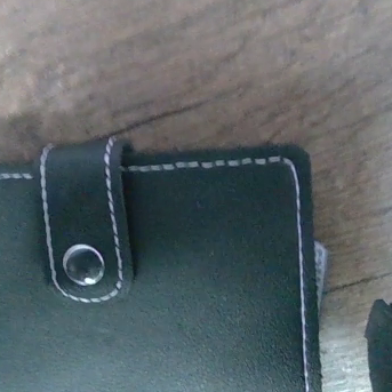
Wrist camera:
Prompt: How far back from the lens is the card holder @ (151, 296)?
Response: 11 centimeters

